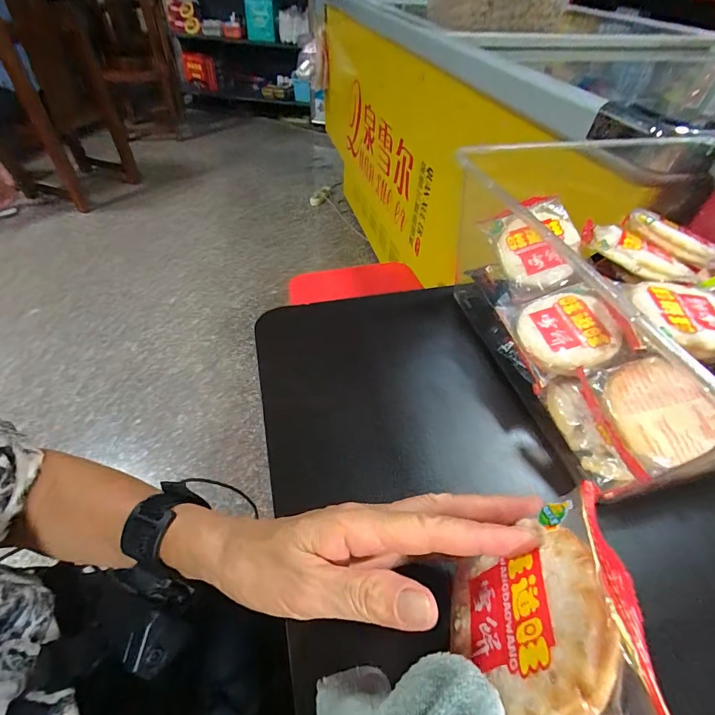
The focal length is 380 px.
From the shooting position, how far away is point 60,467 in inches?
11.53

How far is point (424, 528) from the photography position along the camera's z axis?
17.9 cm

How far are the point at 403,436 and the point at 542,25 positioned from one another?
121.6 centimetres

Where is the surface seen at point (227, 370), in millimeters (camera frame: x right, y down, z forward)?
(-445, 44, 1297)

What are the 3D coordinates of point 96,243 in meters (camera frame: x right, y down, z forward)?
(-1.155, -0.503, 1.673)

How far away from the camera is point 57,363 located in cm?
122.3

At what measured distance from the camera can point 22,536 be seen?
28.5 cm

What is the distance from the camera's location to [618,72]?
5.975ft

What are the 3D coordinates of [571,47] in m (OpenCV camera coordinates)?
(0.527, -0.762, 0.932)

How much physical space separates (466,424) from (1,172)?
2.24 meters

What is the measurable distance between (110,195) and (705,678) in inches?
102.12

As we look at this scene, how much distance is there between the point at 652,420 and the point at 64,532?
421 millimetres

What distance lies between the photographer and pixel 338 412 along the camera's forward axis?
34.4 centimetres

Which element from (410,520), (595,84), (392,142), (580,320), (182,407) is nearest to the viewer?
(410,520)

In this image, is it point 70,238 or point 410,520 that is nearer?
point 410,520

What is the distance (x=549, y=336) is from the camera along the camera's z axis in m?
0.32

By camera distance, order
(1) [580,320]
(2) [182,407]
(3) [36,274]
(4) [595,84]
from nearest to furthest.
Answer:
(1) [580,320]
(2) [182,407]
(3) [36,274]
(4) [595,84]

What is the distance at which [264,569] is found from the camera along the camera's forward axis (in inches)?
7.39

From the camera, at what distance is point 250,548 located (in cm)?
19.9

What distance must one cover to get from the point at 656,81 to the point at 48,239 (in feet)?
9.67

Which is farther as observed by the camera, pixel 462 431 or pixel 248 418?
pixel 248 418

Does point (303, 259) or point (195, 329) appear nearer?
point (195, 329)

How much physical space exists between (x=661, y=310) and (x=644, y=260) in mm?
70
